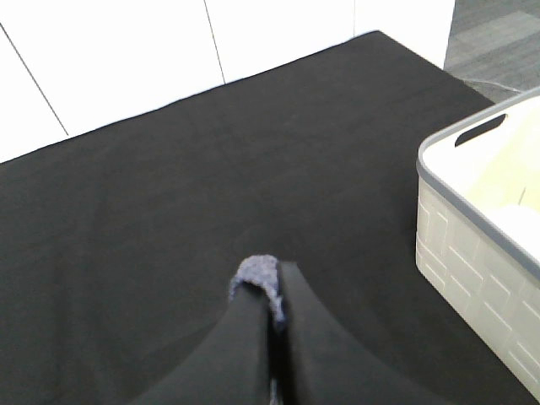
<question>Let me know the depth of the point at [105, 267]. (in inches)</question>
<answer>about 27.3in</answer>
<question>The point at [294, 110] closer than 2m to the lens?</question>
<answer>yes</answer>
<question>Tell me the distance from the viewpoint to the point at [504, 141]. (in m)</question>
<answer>about 0.566m</answer>
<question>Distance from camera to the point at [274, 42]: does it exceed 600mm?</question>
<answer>yes</answer>
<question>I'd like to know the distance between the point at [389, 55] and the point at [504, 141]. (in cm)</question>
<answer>about 52.4cm</answer>
